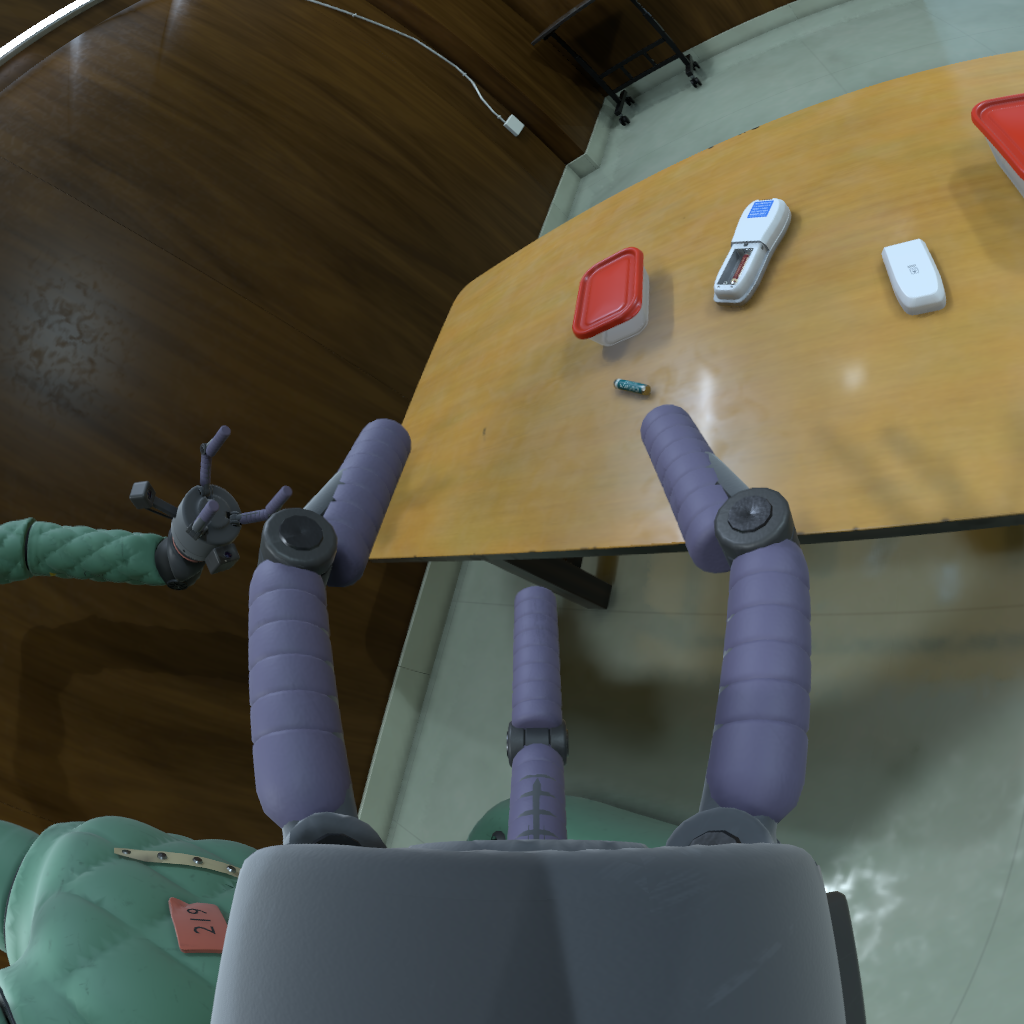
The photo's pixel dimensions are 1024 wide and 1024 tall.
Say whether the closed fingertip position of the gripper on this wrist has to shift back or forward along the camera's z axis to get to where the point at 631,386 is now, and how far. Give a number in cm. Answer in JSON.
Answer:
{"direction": "forward", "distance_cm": 31.3}

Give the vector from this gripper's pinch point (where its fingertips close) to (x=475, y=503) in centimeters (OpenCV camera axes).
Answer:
(-4.7, -1.1, 44.0)

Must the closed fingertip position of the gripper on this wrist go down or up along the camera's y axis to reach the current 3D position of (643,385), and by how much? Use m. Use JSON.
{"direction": "up", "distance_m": 0.117}

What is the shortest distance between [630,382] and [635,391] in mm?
12

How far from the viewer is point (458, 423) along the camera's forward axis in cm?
68.9

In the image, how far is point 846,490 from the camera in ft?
0.88

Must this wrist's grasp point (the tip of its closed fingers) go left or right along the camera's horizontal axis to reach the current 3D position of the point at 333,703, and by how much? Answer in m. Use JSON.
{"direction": "left", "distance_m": 0.031}

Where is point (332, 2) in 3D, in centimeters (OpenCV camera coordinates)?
(-68.4, -194.2, 106.5)

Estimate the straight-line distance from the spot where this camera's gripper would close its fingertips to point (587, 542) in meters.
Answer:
0.29

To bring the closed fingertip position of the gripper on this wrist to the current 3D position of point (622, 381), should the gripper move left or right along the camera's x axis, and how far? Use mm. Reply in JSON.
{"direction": "right", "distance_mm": 101}

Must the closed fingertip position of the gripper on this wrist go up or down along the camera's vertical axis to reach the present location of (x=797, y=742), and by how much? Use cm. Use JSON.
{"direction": "down", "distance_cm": 2.8}

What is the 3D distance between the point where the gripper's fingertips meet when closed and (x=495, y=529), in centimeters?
39.2

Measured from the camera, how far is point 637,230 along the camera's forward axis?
573 mm

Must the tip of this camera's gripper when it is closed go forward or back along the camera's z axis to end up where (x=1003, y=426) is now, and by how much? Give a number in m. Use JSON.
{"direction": "forward", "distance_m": 0.062}

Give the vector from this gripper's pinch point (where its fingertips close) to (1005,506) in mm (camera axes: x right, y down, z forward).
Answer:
(276, -4, 51)

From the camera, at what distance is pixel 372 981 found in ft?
0.08

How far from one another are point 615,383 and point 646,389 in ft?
0.13

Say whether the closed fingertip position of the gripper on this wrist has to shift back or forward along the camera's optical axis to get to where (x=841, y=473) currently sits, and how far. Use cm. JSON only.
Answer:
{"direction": "forward", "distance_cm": 14.3}

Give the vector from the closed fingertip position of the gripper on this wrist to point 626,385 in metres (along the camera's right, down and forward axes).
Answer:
(0.104, -0.121, 0.319)
